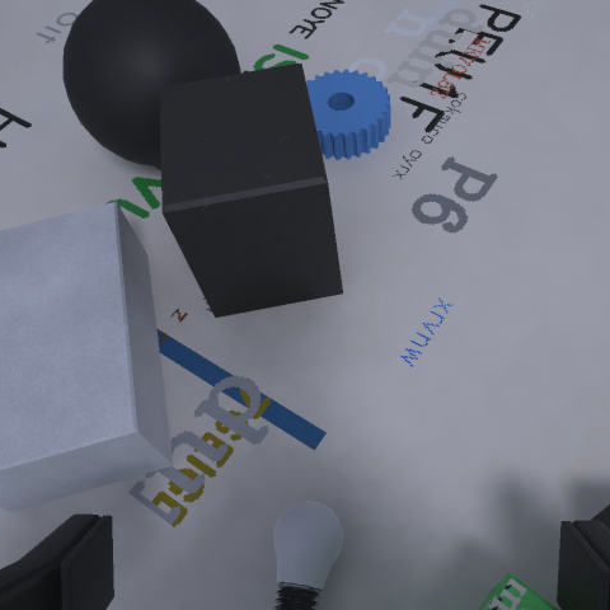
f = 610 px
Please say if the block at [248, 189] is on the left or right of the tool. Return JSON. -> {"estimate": "left"}
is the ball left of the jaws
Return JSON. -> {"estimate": true}
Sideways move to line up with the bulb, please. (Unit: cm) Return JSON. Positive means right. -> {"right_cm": -0.8}
